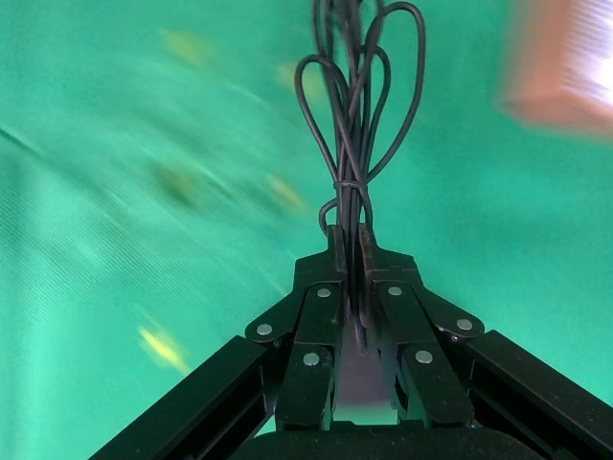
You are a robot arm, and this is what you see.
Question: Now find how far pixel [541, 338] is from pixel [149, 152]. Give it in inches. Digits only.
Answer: 10.3

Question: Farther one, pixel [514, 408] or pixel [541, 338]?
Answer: pixel [541, 338]

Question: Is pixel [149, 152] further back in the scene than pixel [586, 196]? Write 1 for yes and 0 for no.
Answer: 0

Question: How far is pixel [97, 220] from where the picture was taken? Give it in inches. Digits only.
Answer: 6.9

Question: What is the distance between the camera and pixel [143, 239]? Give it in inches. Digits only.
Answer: 7.2

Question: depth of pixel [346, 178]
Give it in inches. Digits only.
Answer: 5.6

